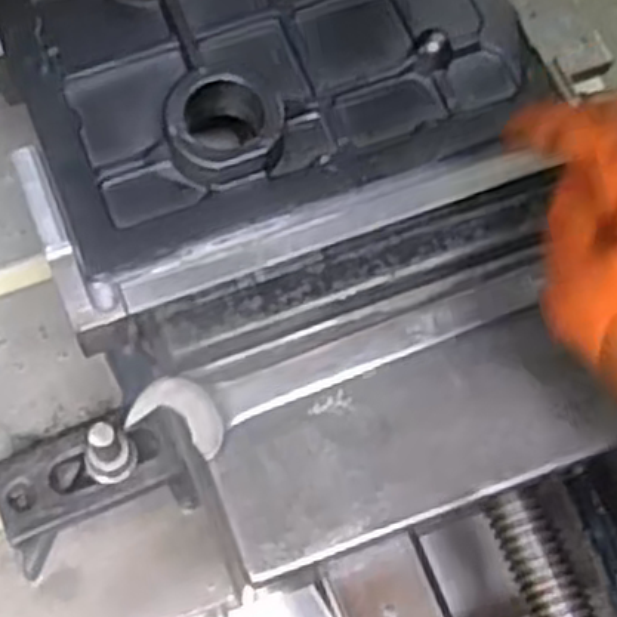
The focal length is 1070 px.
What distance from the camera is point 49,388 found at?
69.8 centimetres

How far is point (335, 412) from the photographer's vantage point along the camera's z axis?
51.2cm

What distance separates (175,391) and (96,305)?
55 millimetres

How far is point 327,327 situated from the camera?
1.698 feet

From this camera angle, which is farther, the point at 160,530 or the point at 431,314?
the point at 160,530

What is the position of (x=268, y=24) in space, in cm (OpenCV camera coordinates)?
(-2.1, -14.4, 54.4)

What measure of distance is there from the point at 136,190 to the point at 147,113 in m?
0.04

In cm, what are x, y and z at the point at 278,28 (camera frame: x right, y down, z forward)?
(-1.5, -14.2, 54.5)

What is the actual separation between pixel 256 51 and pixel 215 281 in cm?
12.2

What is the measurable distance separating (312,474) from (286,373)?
49 millimetres

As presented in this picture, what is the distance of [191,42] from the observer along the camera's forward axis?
536 millimetres

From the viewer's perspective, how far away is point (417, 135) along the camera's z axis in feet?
1.77

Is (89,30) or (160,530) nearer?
(89,30)

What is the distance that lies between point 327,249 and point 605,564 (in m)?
0.26

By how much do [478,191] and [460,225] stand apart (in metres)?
0.02

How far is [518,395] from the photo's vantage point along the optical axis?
0.52m

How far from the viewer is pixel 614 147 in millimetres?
400

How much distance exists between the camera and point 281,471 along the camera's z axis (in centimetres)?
50.5

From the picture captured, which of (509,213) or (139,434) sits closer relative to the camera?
(509,213)

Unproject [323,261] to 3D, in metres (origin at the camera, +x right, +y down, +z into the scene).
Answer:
(0.007, -0.023, 0.520)

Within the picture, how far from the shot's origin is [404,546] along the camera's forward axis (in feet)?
1.81
